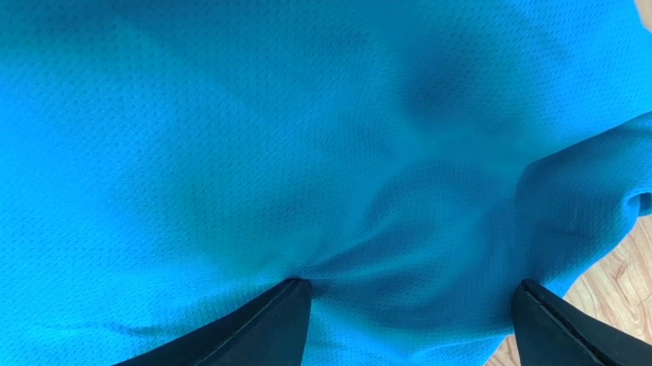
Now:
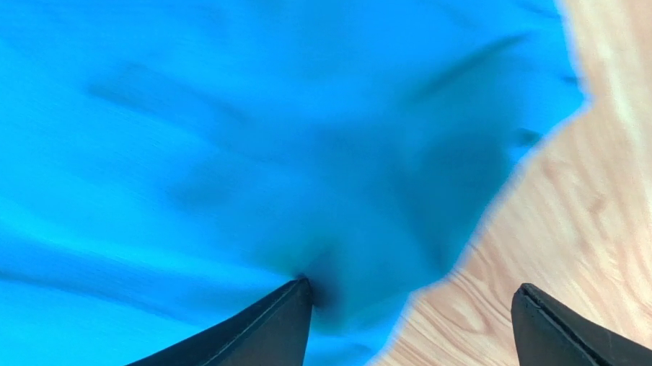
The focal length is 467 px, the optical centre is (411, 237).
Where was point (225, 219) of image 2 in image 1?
hidden
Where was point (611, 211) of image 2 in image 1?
[633, 275]
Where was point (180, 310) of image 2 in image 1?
out of view
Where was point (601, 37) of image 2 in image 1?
hidden
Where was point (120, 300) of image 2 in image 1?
out of view
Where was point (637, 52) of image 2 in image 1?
out of view
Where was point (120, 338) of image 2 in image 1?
out of view
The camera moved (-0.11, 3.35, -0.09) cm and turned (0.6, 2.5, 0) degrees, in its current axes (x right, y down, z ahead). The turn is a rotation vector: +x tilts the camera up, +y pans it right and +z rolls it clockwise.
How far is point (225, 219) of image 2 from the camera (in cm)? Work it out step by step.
Match in image 1: hidden, so can't triangulate
Depth by eye ≈ 15.2 cm
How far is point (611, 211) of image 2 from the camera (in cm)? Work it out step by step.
Match in image 1: (633, 275)
Lens distortion: small
Without the rotation = (633, 275) rotated by (-0.6, -2.5, 0) degrees = (609, 279)
Parallax in y = 279 − 211 = 68 px
Pixels from centre = 279 − 237 = 42 px
Depth = (focal length × move down − pixels from centre × move ahead) / parallax = (467 × 3.35 − 42 × (-0.09)) / 68 = (1564.45 − (-3.78)) / 68 = 1568.23 / 68 = 23.1 cm
